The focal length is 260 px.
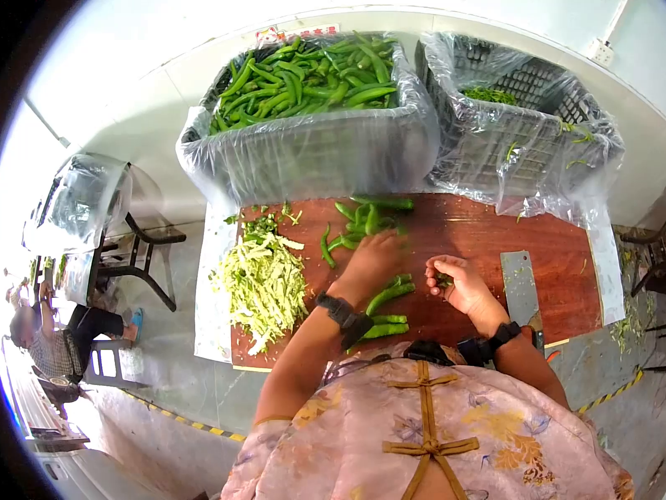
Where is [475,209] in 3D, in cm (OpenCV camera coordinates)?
(34.1, -10.3, 54.5)

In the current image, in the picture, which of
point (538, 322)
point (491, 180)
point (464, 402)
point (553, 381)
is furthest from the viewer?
point (491, 180)

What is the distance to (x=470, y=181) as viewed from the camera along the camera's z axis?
54.6 cm

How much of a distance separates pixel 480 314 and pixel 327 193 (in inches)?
15.98

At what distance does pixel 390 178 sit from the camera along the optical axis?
0.509 meters

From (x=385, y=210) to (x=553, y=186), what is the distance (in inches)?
18.14

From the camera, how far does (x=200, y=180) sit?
18.57 inches

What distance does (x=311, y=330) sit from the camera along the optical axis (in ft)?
1.171

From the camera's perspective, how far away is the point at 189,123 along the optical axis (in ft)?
1.397

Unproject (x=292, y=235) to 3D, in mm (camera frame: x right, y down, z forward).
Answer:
(-93, -35, 589)

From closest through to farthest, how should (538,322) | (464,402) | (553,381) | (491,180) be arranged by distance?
(464,402), (553,381), (538,322), (491,180)

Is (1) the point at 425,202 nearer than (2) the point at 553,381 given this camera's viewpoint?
No

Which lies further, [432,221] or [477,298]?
[432,221]

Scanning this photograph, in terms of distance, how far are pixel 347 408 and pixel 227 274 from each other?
40.1cm

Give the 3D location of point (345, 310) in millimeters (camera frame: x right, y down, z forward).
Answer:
(19, 97, 404)

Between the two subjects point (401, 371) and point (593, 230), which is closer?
point (401, 371)

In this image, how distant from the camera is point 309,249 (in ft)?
1.880

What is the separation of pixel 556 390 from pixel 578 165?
0.518 m

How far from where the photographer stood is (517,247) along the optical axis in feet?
1.649

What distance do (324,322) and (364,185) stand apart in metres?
0.309

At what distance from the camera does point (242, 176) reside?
1.592ft

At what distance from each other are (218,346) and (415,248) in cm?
51.4

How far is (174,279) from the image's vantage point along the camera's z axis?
137.8cm
